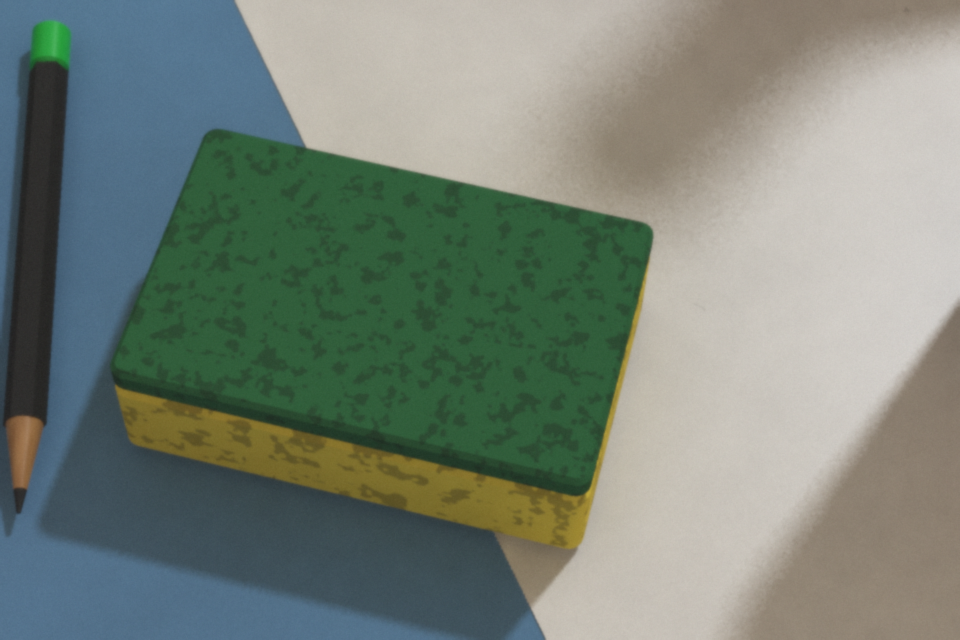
> For this image, determine the depth of the sponge @ (385,336).
36.5 cm
> Measure how far the pencil @ (36,251) and the sponge @ (385,336) are from each other.
7.9 cm
> What depth does the camera see the pencil @ (36,251) at?
39.8 cm
> The surface at (534,407) and the surface at (471,92): how much farther off is the second one?
7.3 cm
> What's the range from the camera to the surface at (553,217)?
37.9 cm
> How far back from the lens is the surface at (371,404)?
35.7 cm
> Estimate depth: the surface at (595,334).
36.6 cm
